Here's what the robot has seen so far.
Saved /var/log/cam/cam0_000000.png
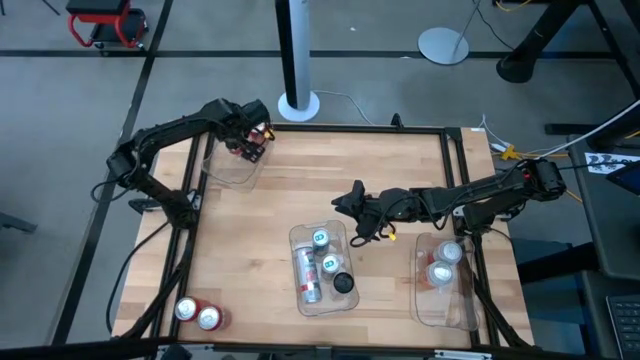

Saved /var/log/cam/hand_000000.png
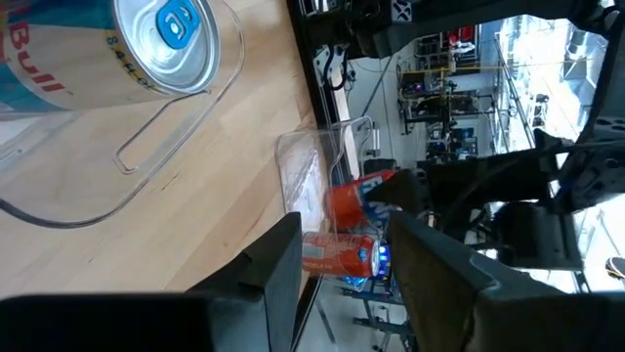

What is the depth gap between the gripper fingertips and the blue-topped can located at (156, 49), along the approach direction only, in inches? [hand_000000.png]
1.5 in
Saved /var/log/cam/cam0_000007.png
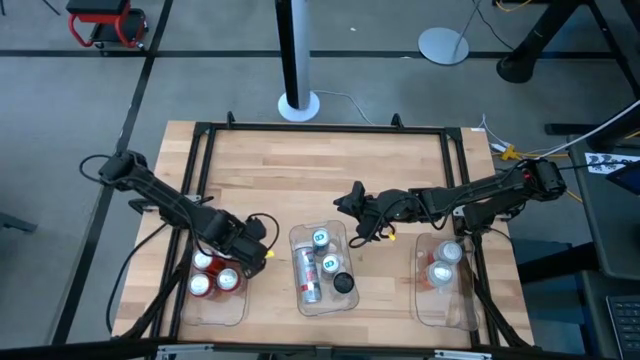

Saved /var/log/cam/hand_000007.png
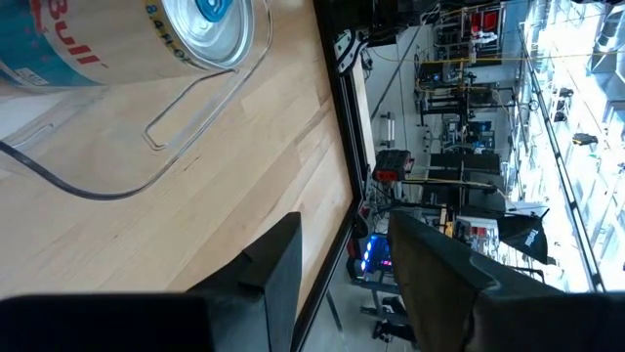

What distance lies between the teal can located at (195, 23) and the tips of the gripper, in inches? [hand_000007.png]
3.8 in
